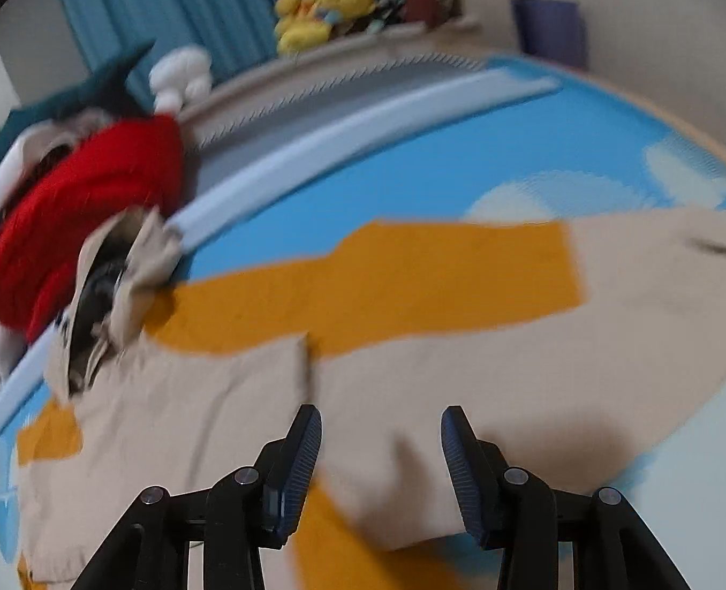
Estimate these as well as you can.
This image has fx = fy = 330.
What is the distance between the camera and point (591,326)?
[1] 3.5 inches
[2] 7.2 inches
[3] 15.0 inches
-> [2]
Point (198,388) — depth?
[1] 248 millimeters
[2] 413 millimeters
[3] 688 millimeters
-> [1]
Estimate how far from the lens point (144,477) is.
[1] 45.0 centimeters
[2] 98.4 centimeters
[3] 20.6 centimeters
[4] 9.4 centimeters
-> [3]
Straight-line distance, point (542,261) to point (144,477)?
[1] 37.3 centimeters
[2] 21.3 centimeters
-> [1]
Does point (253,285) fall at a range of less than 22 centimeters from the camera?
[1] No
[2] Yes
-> [1]
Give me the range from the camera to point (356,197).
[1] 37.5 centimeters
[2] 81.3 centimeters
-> [1]
